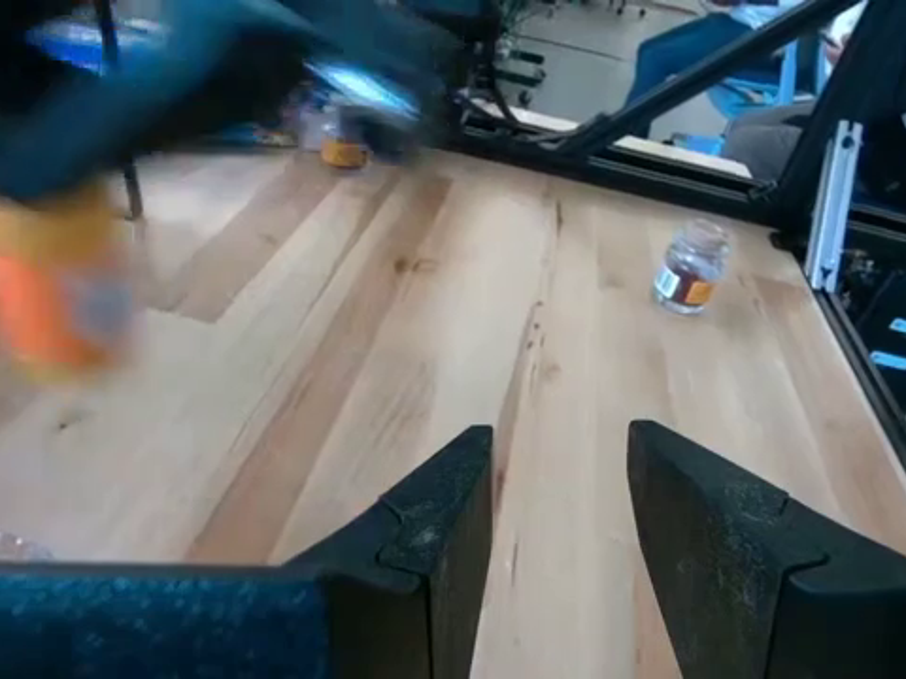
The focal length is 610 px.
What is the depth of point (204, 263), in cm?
38.3
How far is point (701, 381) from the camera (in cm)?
38.5
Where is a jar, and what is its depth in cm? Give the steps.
Pixel: (697, 253)
Endpoints: (671, 310), (715, 222)
Span in pixels = sqrt((715 - 671)^2 + (310 - 222)^2) = 98 px
True span ≈ 6.9 cm
Depth = focal length * true span / span in pixels = 610 * 6.9 / 98 = 42.9 cm
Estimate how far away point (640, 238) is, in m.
0.53
